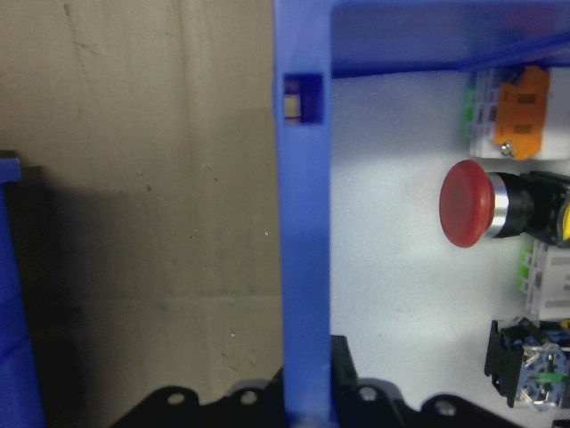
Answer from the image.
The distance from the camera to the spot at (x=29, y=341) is 26 cm.
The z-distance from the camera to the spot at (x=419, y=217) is 24 cm.
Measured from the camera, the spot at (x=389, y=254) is 25 cm away.
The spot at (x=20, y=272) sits 28 cm from the camera.
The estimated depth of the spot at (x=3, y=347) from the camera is 23 cm.
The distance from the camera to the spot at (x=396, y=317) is 26 cm.
